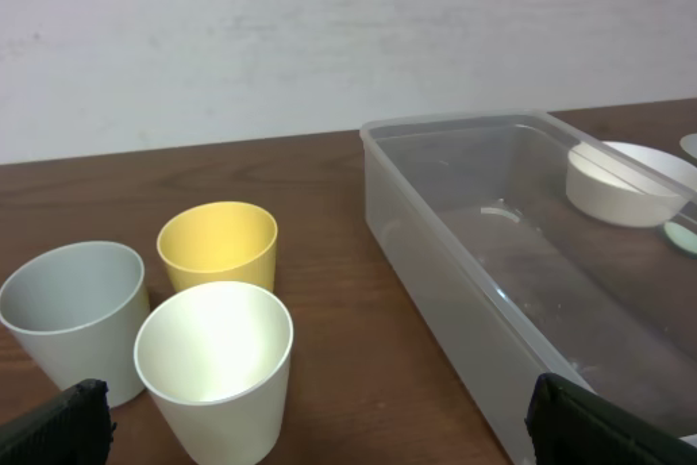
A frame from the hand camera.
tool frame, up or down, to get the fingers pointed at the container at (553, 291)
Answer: down
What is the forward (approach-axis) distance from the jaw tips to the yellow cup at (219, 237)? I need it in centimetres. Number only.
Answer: 21.5
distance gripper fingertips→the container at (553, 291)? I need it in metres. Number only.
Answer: 0.327
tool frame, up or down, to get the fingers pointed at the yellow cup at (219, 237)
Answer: down
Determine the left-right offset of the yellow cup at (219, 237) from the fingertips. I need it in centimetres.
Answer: left by 6.5
